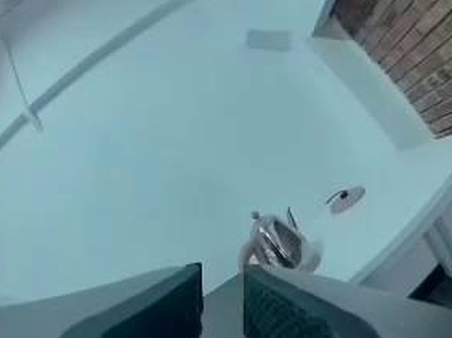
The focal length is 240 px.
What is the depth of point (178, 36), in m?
1.291
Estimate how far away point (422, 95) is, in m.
0.796
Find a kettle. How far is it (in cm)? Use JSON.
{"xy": [278, 241], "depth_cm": 63.2}
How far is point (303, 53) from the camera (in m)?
1.085
